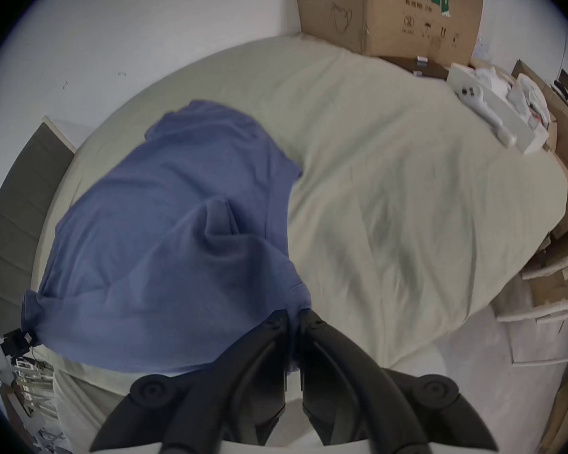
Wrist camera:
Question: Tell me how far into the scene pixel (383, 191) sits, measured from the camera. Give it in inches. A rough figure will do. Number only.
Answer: 7

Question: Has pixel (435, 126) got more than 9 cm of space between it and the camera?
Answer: Yes.

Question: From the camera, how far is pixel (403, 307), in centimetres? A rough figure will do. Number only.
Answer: 13

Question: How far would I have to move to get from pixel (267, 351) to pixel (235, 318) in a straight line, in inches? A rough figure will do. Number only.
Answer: 4

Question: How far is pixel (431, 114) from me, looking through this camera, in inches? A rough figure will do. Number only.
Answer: 9

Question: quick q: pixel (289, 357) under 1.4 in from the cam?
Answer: No.

